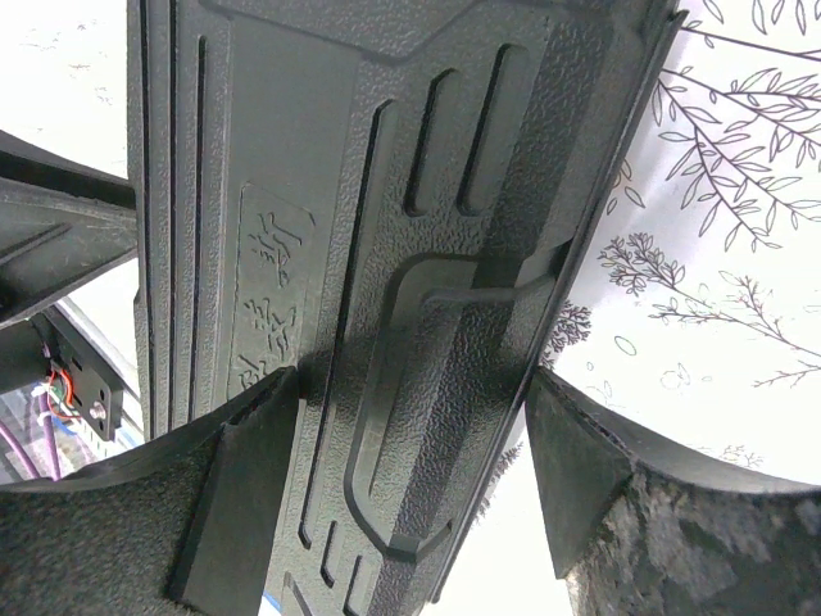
**Question:** tool tip to the textured lid located at (385, 194), distance please
[millimetres] A rough figure will do. Just the number.
**Answer:** 61

